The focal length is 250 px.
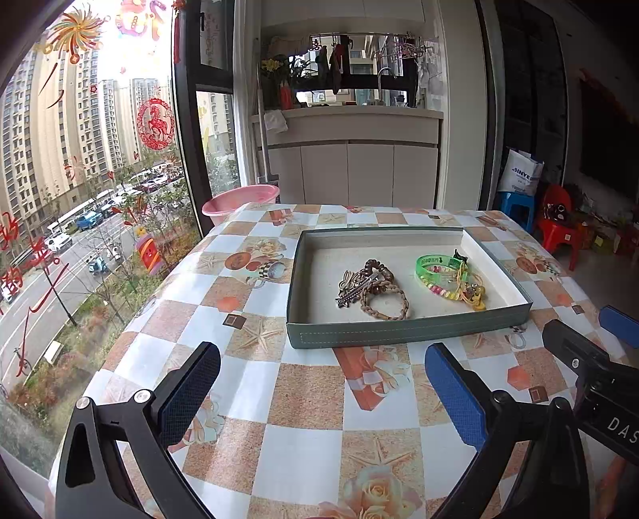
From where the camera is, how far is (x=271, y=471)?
0.452ft

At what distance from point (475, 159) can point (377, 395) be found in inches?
59.13

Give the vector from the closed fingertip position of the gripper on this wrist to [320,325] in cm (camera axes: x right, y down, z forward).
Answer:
(-0.2, 1.3, 8.9)

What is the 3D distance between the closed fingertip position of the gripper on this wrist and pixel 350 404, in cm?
9.8

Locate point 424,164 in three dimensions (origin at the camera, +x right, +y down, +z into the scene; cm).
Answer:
(63.8, -67.7, 134.0)

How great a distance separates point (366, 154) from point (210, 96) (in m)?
1.001

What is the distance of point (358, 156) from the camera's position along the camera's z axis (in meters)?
1.374

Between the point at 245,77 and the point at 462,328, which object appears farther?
the point at 245,77

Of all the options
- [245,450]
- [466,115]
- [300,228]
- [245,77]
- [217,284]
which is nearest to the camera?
[245,450]

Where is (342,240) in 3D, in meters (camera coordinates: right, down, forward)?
(0.032, -0.054, 0.399)

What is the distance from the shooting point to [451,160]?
1.188 meters

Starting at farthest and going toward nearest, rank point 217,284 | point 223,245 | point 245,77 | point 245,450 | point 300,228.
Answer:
point 245,77, point 300,228, point 223,245, point 217,284, point 245,450

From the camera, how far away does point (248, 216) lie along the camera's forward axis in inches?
20.90

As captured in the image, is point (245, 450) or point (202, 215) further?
point (202, 215)

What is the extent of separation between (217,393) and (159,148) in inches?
42.71

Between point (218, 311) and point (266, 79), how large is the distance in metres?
1.620

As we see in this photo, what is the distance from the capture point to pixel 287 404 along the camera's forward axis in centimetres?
19.0

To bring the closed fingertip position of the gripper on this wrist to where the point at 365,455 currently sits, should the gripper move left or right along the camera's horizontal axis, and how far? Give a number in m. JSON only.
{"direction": "right", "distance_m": 0.033}

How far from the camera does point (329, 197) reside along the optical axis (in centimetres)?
156.1

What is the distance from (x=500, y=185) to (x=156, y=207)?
6.421 feet

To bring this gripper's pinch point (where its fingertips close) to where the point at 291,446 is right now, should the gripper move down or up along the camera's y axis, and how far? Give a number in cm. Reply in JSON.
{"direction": "down", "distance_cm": 10.1}

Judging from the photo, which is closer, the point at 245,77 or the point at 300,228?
the point at 300,228

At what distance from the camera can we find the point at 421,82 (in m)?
1.259

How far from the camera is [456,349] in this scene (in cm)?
22.2

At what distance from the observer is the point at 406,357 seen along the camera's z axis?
0.731 ft

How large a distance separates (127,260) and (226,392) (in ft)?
2.785

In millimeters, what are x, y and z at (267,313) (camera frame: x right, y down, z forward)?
(-65, 48, 287)
